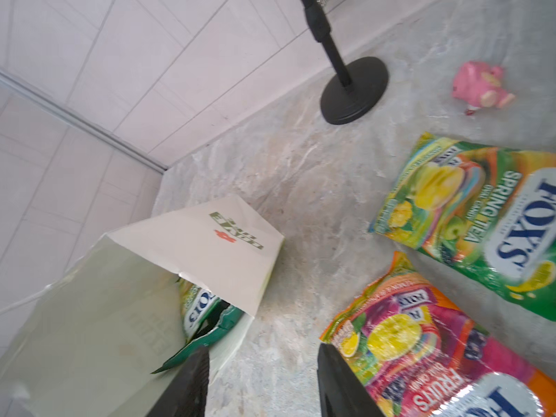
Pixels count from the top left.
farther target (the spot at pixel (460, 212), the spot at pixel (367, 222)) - The spot at pixel (367, 222)
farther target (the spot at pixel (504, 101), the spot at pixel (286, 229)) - The spot at pixel (286, 229)
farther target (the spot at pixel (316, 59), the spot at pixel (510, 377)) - The spot at pixel (316, 59)
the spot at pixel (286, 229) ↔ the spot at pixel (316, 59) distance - 13.5in
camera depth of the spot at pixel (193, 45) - 19.9in
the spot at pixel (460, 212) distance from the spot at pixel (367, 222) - 3.9in
